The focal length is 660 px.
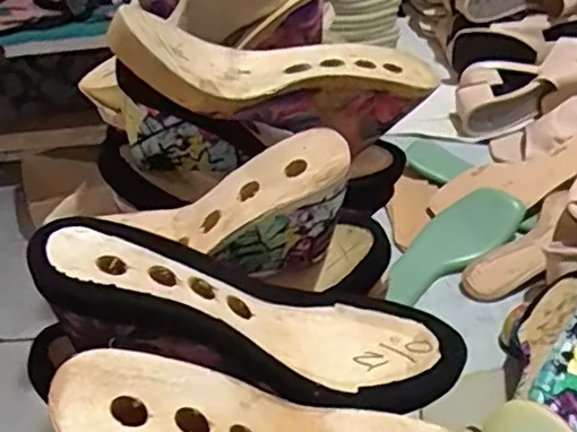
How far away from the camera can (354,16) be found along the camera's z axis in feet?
3.498

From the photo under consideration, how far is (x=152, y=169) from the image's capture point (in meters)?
0.538

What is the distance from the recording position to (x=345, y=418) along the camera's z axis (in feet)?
1.185

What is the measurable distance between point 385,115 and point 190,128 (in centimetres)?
15.0

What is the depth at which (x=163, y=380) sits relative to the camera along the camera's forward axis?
0.942 feet

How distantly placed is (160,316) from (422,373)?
0.155 metres

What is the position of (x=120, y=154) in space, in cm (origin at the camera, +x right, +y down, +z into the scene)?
(-13.2, -4.8, 51.7)

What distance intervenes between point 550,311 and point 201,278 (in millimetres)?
372

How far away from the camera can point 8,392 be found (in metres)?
1.488

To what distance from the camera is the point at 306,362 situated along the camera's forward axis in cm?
38.2

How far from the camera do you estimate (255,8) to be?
574 mm

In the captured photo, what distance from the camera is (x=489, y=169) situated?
32.02 inches

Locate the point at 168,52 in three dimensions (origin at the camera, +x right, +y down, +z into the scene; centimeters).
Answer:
(-8.4, -11.4, 46.2)

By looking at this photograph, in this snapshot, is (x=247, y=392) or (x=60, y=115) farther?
(x=60, y=115)

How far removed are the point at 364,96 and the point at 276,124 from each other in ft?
0.234

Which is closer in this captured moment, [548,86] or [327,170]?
[327,170]

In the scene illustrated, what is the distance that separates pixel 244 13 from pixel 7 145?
155.7cm

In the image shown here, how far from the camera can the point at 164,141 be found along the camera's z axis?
510 mm

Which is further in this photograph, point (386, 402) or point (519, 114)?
point (519, 114)

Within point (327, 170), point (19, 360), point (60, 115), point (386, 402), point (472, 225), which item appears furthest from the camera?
point (60, 115)

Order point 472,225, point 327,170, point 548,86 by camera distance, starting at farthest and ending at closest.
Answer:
point 548,86
point 472,225
point 327,170

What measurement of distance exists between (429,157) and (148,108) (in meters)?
0.468

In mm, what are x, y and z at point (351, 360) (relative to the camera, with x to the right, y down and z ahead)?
(37, 86, 394)
